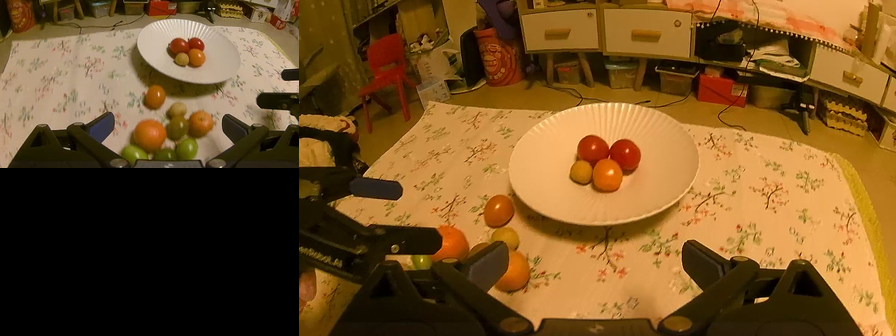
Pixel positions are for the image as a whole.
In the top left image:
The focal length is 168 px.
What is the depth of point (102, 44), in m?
0.34
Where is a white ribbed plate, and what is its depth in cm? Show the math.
Position in the image: (150, 34)
Edge pixels: (137, 36), (239, 66)
Apparent size = sqrt((239 - 137)^2 + (66 - 36)^2) = 106 px
Actual size: about 20.2 cm
Distance from the camera = focal length * actual size / apparent size = 168 * 20.2 / 106 = 32.0 cm
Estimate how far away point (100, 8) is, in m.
1.06
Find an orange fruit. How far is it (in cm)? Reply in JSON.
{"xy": [196, 57], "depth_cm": 31.7}
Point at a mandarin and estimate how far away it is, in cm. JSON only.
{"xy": [200, 123], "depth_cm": 21.7}
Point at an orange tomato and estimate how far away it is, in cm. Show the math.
Position in the image: (154, 97)
Edge pixels: (149, 107), (160, 86)
Apparent size = sqrt((160 - 149)^2 + (107 - 86)^2) = 24 px
Actual size: about 3.6 cm
Distance from the camera = focal length * actual size / apparent size = 168 * 3.6 / 24 = 25.2 cm
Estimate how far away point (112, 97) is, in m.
0.25
